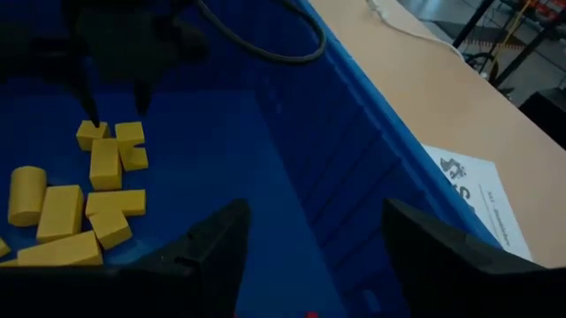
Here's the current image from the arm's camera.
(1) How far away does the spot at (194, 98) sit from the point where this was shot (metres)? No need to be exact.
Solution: Its depth is about 0.49 m.
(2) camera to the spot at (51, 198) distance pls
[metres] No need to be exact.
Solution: 0.30 m, roughly.
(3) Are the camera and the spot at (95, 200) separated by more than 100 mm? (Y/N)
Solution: Y
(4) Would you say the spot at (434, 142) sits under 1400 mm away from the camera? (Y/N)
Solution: Y
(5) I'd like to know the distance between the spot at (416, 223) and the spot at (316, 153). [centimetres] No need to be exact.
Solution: About 28 cm, straight-line.
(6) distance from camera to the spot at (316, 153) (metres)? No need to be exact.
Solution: Approximately 0.36 m.
